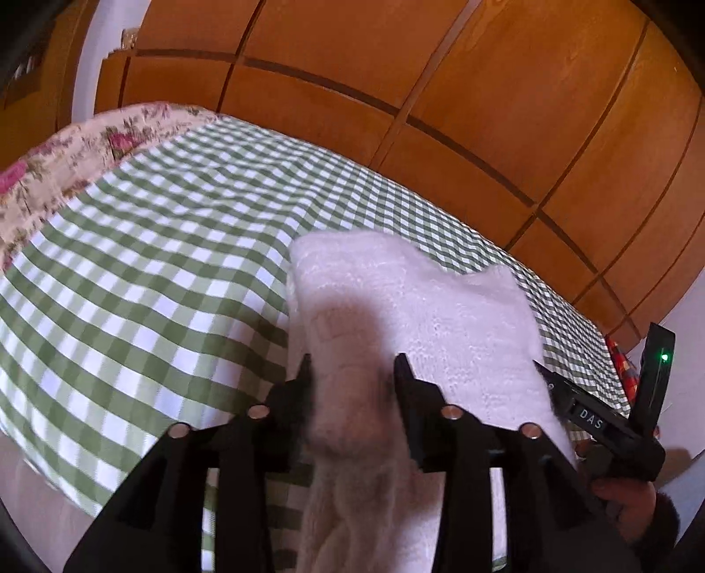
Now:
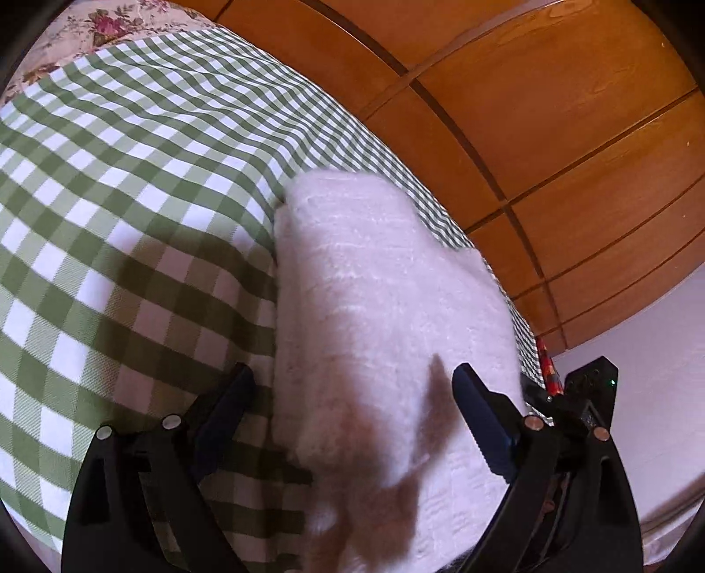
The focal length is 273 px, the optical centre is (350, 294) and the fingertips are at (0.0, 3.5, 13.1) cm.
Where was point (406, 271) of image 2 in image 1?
[395, 304]
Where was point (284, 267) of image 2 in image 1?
[293, 314]
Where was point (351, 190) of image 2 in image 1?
[343, 245]
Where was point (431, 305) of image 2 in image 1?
[423, 331]
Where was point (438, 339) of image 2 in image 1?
[429, 361]
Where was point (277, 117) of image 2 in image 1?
[286, 191]
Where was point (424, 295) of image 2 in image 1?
[415, 324]
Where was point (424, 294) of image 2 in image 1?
[416, 322]
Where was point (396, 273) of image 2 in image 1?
[385, 307]
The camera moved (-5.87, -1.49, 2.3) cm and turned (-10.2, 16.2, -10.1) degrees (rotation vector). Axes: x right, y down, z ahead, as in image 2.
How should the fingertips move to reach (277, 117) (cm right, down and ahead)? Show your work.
Match in image 1: (286, 191)
Lens distortion: too large to triangulate
Depth ≈ 24.4 cm
Right of the camera ≈ -7.9 cm
Down from the camera ≈ -19.2 cm
From the fingertips = (right, down, depth) − fingertips = (-7.9, -19.2, 24.4) − (0.0, 3.5, 13.1) = (-7.9, -22.7, 11.3) cm
If I closed now, would that point be between the fingertips? no
